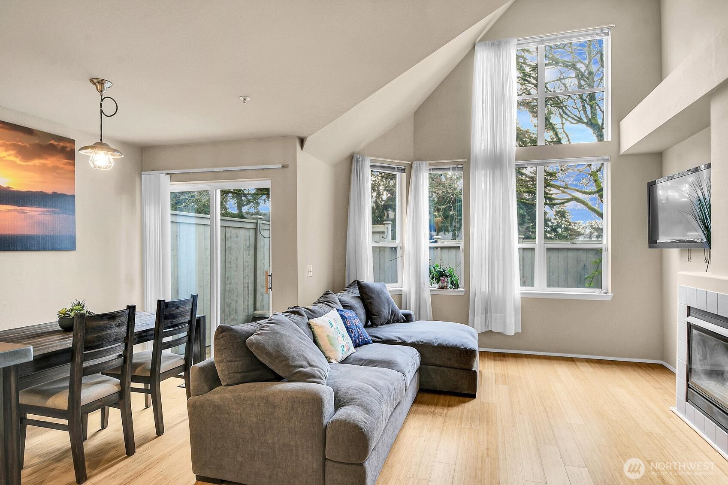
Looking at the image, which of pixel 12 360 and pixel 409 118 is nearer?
pixel 12 360

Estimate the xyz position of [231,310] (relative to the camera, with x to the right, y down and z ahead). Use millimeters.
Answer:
(-1332, 685, 4293)

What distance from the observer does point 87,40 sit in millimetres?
2152

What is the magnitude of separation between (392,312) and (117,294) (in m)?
2.74

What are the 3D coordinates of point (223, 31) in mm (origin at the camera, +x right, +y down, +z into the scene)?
(-707, -1065, 2152)

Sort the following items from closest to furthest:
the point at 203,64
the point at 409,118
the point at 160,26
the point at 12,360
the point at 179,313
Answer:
the point at 12,360 < the point at 160,26 < the point at 203,64 < the point at 179,313 < the point at 409,118

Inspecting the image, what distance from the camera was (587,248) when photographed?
500 centimetres

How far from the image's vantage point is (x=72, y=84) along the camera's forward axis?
8.89ft

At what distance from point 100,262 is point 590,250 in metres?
5.19

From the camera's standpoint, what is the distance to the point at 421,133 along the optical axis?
17.8ft

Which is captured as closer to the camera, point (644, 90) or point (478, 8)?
point (478, 8)

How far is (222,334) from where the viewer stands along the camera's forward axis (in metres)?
2.41

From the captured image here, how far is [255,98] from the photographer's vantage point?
3066 mm

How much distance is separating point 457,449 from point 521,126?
157 inches

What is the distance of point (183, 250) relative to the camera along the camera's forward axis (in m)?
4.43

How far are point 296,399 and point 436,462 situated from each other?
3.26 feet

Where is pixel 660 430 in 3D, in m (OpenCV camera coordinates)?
(2.09, 1.32, 3.00)

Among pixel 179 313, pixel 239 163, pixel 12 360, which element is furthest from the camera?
pixel 239 163

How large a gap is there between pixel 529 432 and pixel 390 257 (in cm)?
282

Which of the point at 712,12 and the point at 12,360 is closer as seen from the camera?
the point at 12,360

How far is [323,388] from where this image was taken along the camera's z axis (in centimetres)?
228

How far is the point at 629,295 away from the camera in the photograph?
476 cm

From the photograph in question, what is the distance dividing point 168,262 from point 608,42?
5.47 meters
